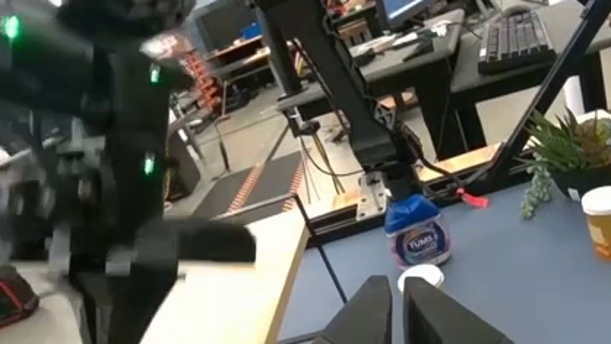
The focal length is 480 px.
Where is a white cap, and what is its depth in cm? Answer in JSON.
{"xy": [607, 201], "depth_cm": 47.2}
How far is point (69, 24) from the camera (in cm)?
26.5
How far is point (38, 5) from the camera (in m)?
0.25
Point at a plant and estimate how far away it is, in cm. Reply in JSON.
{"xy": [575, 145], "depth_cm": 55.4}
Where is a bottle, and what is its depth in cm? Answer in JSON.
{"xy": [415, 230], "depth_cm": 57.2}
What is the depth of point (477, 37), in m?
1.34
